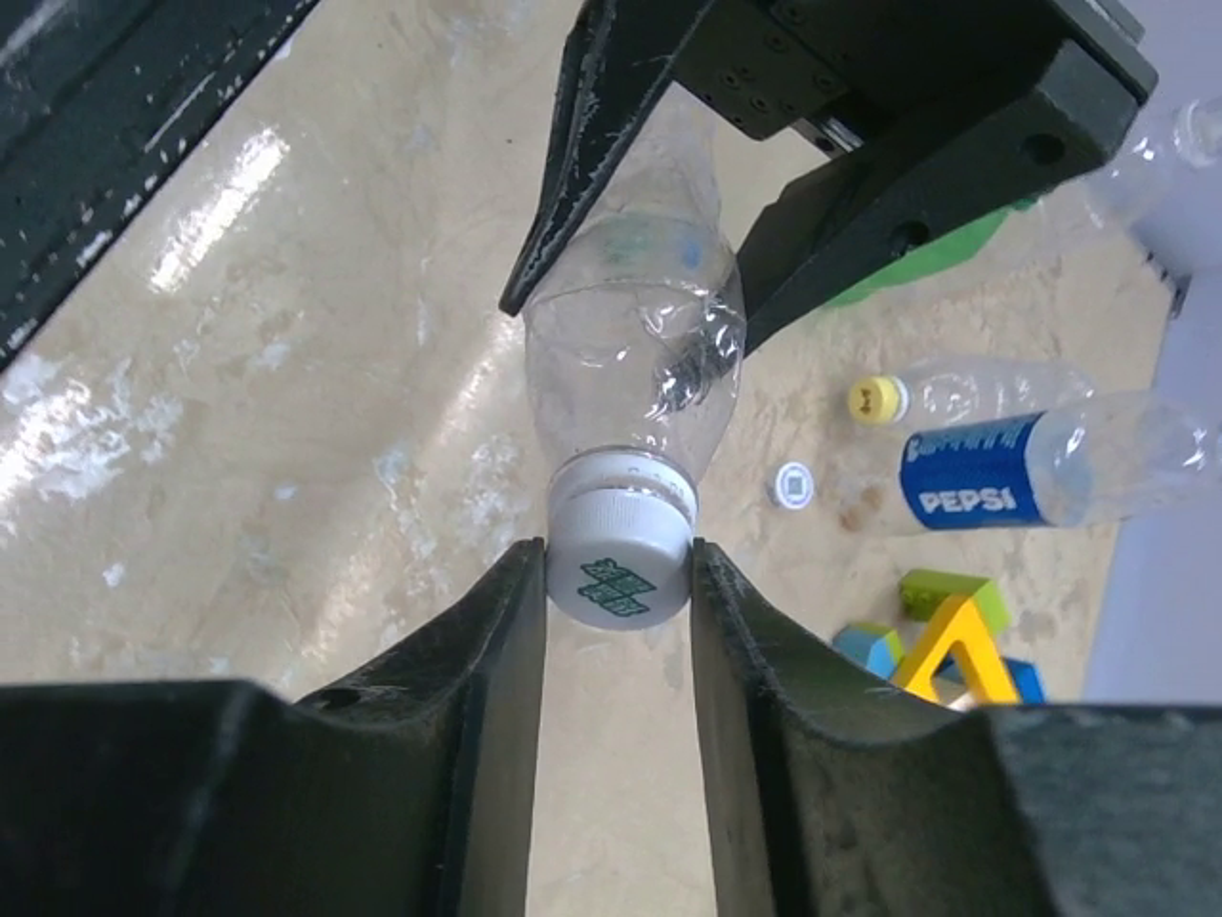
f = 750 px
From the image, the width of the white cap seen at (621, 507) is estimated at 2.7 cm.
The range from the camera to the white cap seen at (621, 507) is 14.3 cm.
